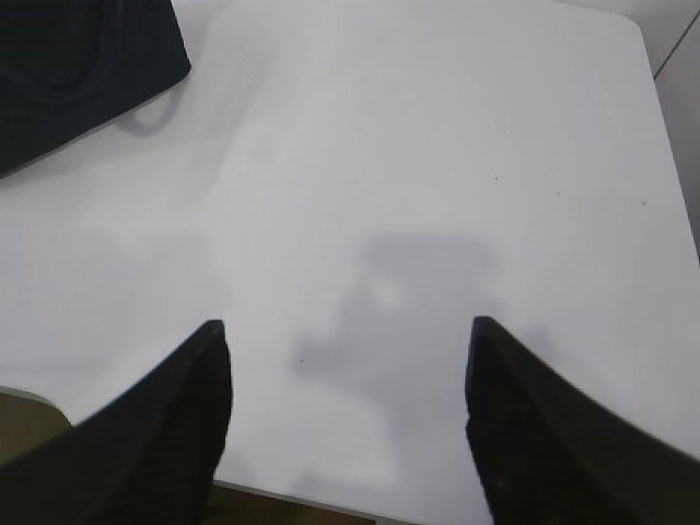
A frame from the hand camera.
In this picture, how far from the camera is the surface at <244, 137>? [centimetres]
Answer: 46.7 centimetres
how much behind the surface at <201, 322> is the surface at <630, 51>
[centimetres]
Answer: 23.8 centimetres
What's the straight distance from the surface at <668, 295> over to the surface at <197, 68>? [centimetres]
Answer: 45.3 centimetres
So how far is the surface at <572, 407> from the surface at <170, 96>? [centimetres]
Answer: 47.4 centimetres
